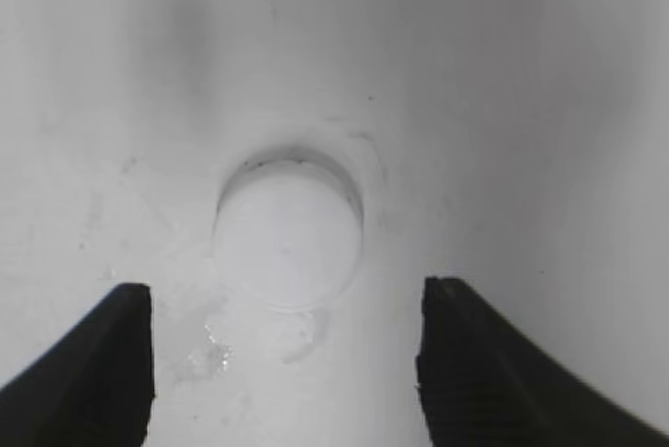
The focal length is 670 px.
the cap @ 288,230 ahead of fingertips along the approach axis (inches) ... 1.8
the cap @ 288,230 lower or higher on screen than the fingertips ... higher
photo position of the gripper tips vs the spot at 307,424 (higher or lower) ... higher
